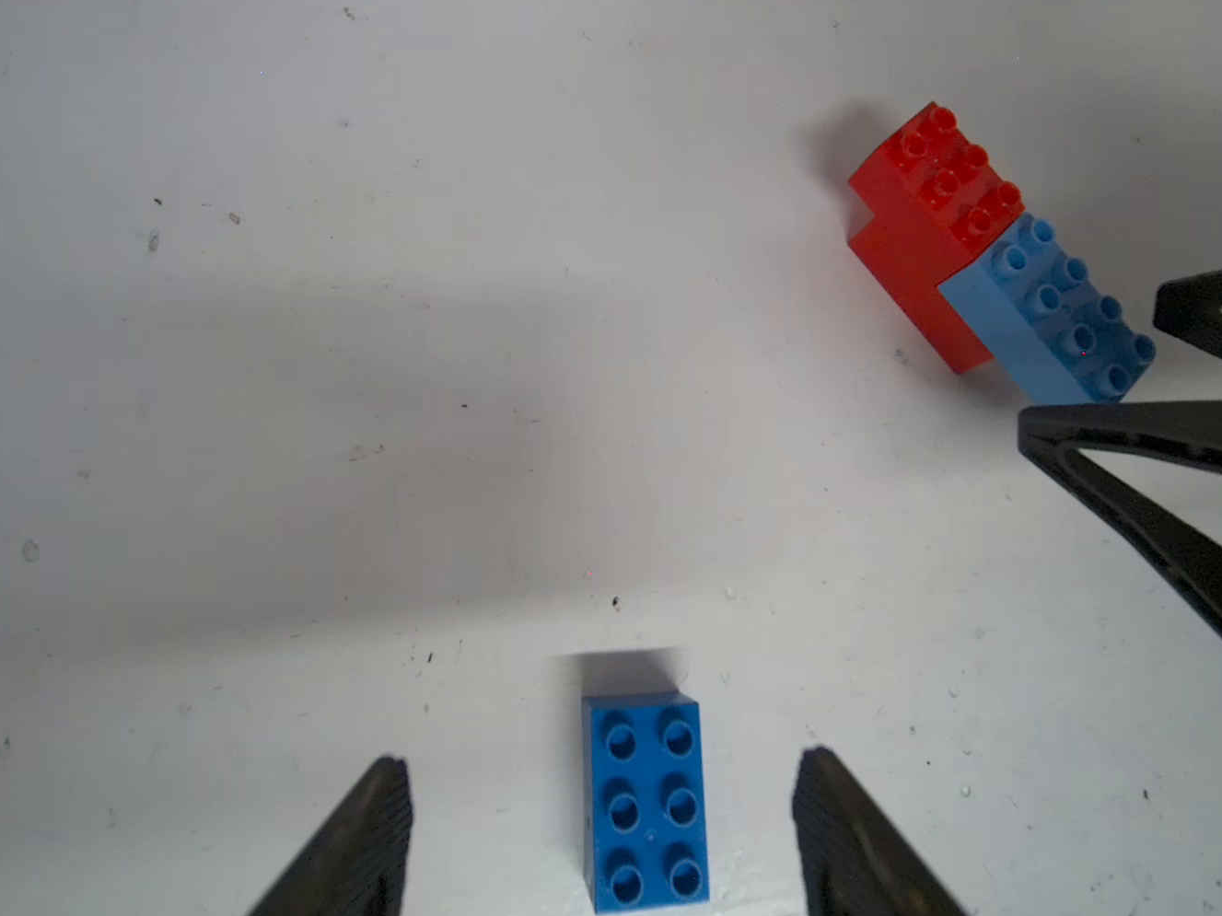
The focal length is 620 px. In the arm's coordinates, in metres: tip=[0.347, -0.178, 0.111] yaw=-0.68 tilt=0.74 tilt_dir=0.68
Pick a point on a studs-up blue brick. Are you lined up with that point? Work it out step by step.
Studs-up blue brick: at (1026, 299)
Where the gripper would land, going straight down: (535, 690)
Gap right in the image ~ 0.156 m
Gap up in the image ~ 0.114 m
Image right, in the arm's axes = (cos(yaw), sin(yaw)) = (cos(-0.68), sin(-0.68)) = (0.778, -0.629)
Image up, in the arm's axes = (-sin(yaw), cos(yaw)) = (0.629, 0.778)
Move = gap right * image right + gap up * image up = 0.156 * (0.778, -0.629) + 0.114 * (0.629, 0.778) = (0.193, -0.009) m
Target = tip + move = (0.347, -0.178) + (0.193, -0.009) = (0.540, -0.187) m
Length of the move = sqrt(0.193**2 + (-0.009)**2) = 0.193 m
Lined up (within 0.02 m)? 0.193 >= 0.02, so no
